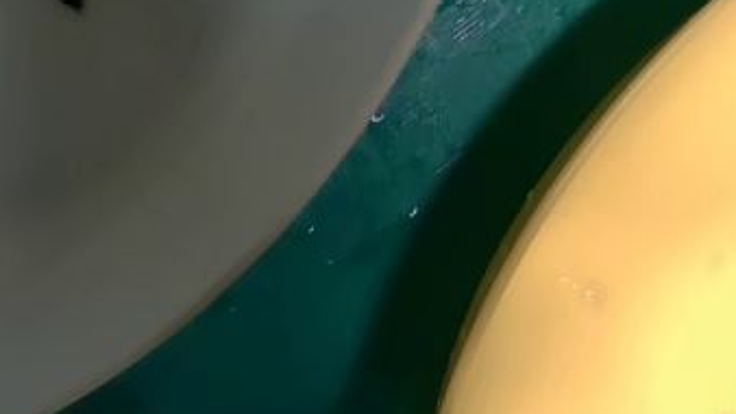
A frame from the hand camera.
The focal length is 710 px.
Input: The spot at pixel (9, 406) or the plates at (591, 341): which one is farther away from the camera?
Output: The plates at (591, 341).
Input: Report the point-to-point distance between the plates at (591, 341) and the spot at pixel (164, 249). In metres, please.
Output: I get 0.063 m.
Input: How far is the spot at pixel (184, 197) from me, looking through this camera, in metres?
Output: Close to 0.079 m.
Input: The spot at pixel (506, 75) — depth, in metres?
Output: 0.096 m, roughly.
Input: Tell me the distance between the camera and the spot at pixel (634, 153). In metres, please.
Output: Roughly 0.097 m.
